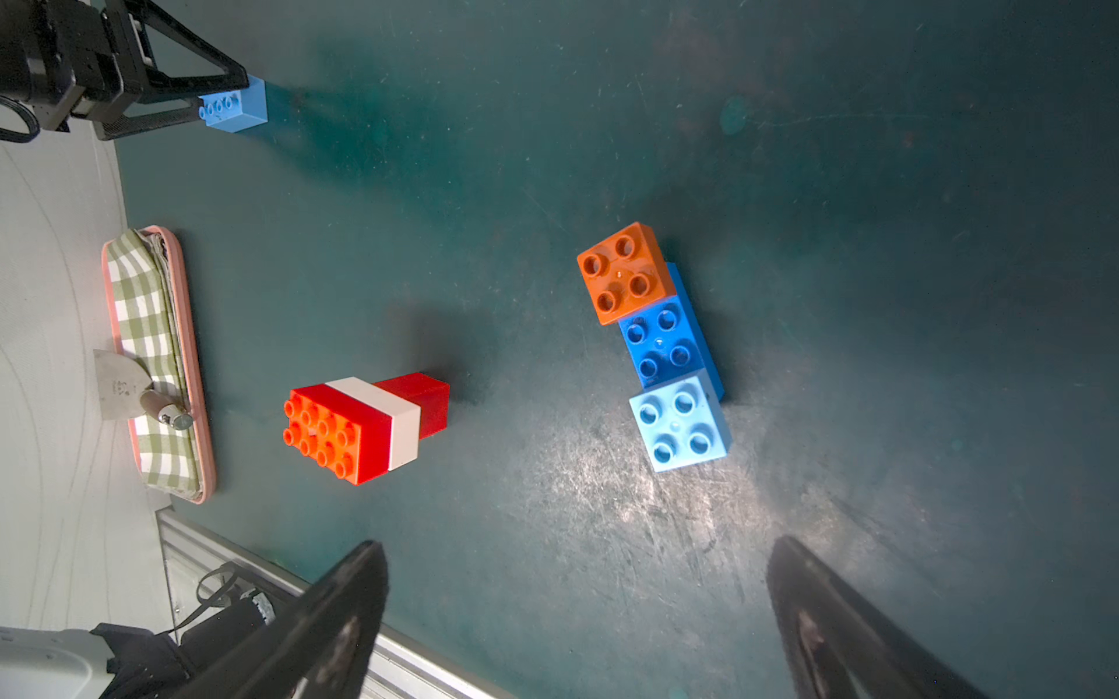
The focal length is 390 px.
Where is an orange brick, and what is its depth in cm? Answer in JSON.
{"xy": [623, 268], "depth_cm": 16.9}
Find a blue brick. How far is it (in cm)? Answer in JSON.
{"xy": [682, 423], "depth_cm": 16.3}
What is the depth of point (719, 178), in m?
0.18
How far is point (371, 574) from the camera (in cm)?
9.7
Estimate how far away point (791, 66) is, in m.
0.17
